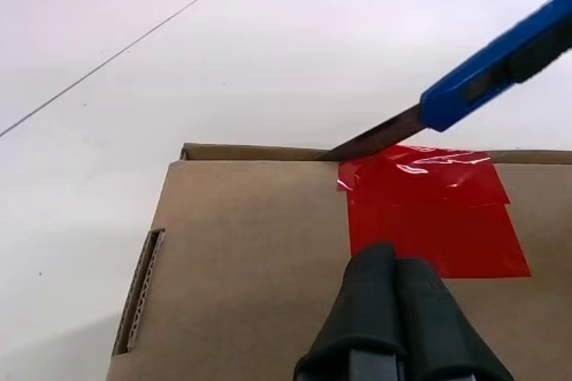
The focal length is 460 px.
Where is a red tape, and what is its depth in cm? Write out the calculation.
Pixel: (434, 212)
Edge pixels: (348, 211), (508, 211)
Span in pixels = 508 − 348 = 160 px
Real span ≈ 4.9 cm
Distance from the camera = focal length × real span ÷ span in pixels = 460 × 4.9 ÷ 160 = 14.1 cm
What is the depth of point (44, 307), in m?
0.166
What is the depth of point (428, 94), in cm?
12.6
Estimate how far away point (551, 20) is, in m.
0.111
